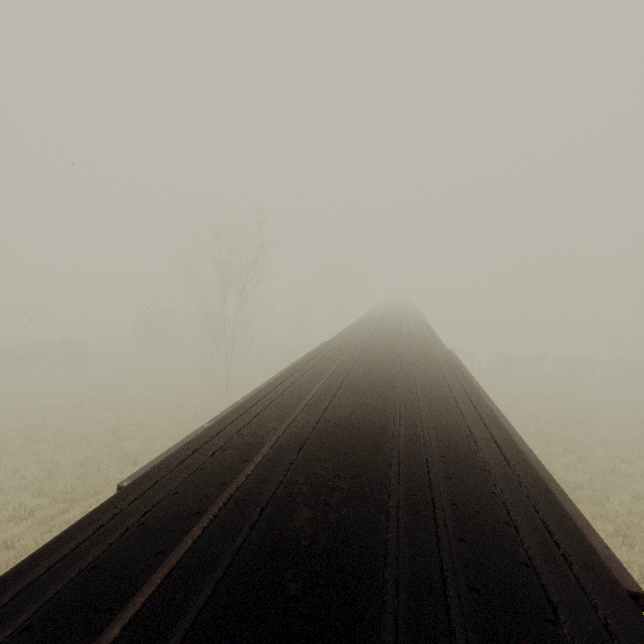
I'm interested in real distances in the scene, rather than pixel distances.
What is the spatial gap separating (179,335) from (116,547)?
32.7 m

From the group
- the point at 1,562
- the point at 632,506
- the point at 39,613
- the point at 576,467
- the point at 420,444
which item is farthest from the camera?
the point at 576,467

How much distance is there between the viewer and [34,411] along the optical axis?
51.7 ft

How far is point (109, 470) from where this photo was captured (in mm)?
11625

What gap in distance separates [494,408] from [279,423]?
3.18 metres

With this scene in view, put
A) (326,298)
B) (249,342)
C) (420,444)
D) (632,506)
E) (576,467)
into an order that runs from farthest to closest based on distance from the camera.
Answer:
1. (326,298)
2. (249,342)
3. (576,467)
4. (632,506)
5. (420,444)

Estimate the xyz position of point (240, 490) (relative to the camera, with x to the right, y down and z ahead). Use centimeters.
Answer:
(-59, 123, 235)

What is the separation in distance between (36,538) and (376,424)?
1078 cm

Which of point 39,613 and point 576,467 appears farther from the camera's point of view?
point 576,467

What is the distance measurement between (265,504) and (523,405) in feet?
67.0

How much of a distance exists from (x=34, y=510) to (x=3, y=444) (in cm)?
523

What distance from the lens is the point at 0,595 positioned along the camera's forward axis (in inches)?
67.1

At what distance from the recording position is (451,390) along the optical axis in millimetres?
5004

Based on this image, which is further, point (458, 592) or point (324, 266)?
point (324, 266)

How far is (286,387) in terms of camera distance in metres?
4.94

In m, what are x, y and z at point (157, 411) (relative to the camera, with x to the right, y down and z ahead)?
(-8.57, 4.64, 16.77)

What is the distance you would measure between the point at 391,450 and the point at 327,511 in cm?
101

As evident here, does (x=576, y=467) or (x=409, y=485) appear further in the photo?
(x=576, y=467)

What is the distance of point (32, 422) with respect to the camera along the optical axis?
14977mm

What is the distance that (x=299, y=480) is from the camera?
242 centimetres

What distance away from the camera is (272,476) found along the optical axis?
2490 millimetres
